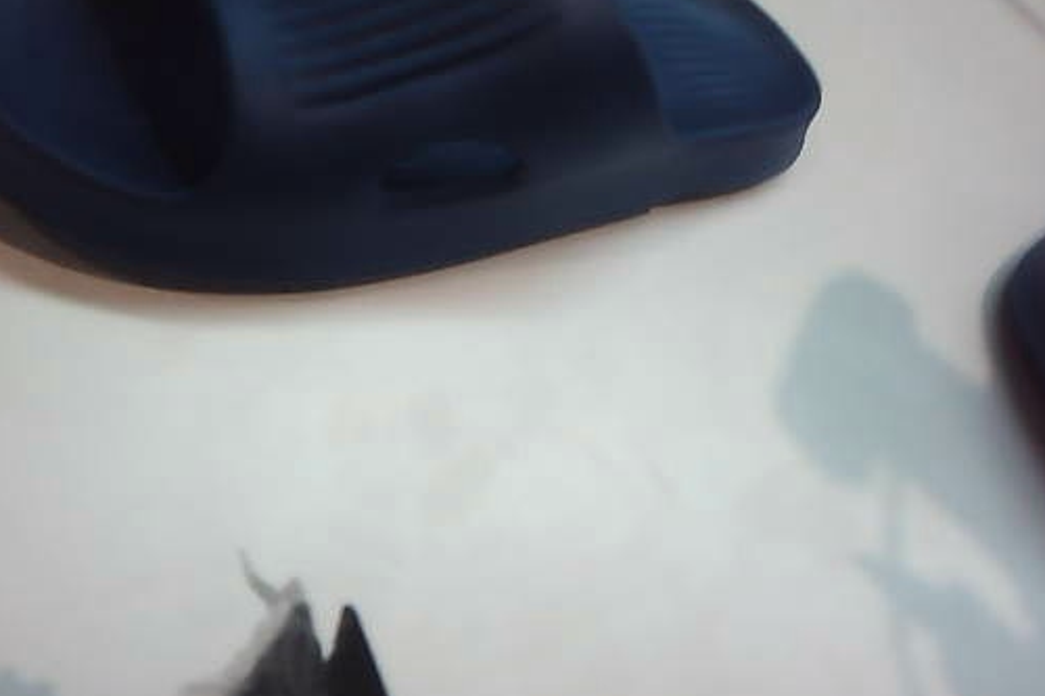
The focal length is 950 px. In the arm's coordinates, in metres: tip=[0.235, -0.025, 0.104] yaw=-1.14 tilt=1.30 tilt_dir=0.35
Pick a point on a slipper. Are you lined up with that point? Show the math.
Slipper: at (354, 51)
Where the gripper would land if it went straight down: below the image
Error right in the image ≈ 0.000 m
Error up in the image ≈ 0.134 m
Image right, in the arm's axes = (cos(yaw), sin(yaw)) = (cos(-1.14), sin(-1.14)) = (0.418, -0.909)
Image up, in the arm's axes = (-sin(yaw), cos(yaw)) = (0.909, 0.418)
Move = error right × image right + error up × image up = 0.000 × (0.418, -0.909) + 0.134 × (0.909, 0.418) = (0.122, 0.056) m
New position = tip + move = (0.235, -0.025) + (0.122, 0.056) = (0.357, 0.031) m
Distance to move = √(0.122² + 0.056²) = 0.134 m
Lined up (within 0.02 m)? 0.134 ≥ 0.02, so no
